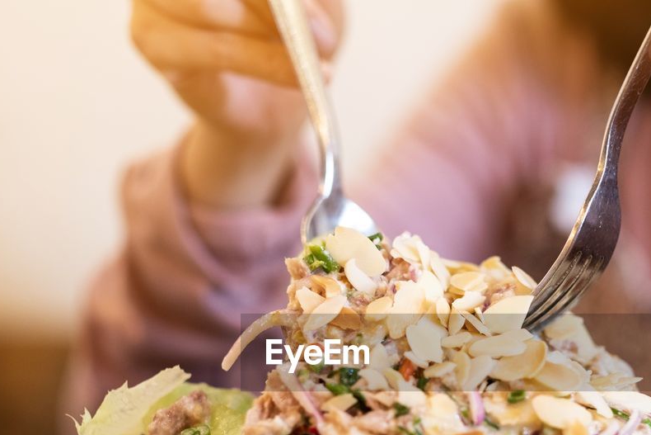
Input: Depth estimate for the fork tine at x=569, y=292, please.
A: 40.3 cm B: 19.4 cm C: 84.0 cm
Output: A
Input: What's the camera's distance to the spot at pixel x=474, y=360?
A: 35.9 cm B: 20.4 cm C: 111.5 cm D: 63.3 cm
Output: A
Input: Quick one: the spot at pixel x=193, y=11 or the spot at pixel x=319, y=326, which is farther out from the camera?
A: the spot at pixel x=193, y=11 B: the spot at pixel x=319, y=326
Output: A
Input: What's the camera depth reading for the spot at pixel x=184, y=413?
A: 8.5 cm B: 84.0 cm C: 39.2 cm D: 18.3 cm
Output: C
Input: What's the spatial distance between the fork tine at x=569, y=292 and the spot at pixel x=193, y=11?
A: 12.6 cm B: 8.6 cm C: 18.4 cm D: 5.9 cm
Output: C
Input: Any idea how far the spot at pixel x=319, y=326 is from the spot at pixel x=184, y=413?
A: 2.9 cm B: 5.5 cm C: 1.6 cm
Output: B
